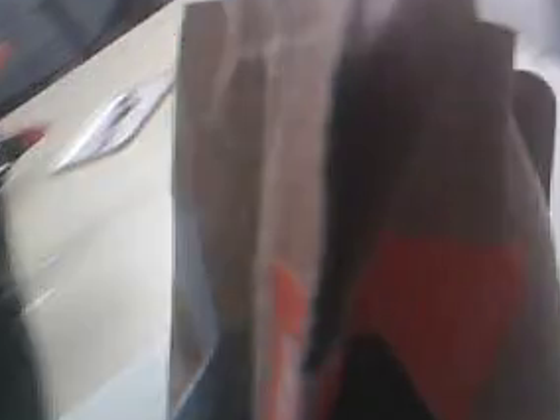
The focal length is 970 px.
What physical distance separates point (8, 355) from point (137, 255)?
0.721 feet

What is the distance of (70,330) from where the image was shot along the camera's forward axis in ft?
4.31

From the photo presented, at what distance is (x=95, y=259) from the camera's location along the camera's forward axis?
57.72 inches

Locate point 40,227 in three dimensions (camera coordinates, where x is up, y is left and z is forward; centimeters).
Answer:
(-3.0, 41.8, 171.1)

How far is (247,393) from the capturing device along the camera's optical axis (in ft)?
0.33

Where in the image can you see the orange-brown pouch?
(359, 152)

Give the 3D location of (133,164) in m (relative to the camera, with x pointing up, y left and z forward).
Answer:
(0.081, 0.259, 1.717)

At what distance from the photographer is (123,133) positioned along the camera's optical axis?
6.235ft

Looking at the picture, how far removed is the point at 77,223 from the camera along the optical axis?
1631 mm

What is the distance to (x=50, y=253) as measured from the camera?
1581mm

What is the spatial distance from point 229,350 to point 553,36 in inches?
54.00

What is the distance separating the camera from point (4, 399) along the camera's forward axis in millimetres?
1304

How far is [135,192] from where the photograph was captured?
1602mm
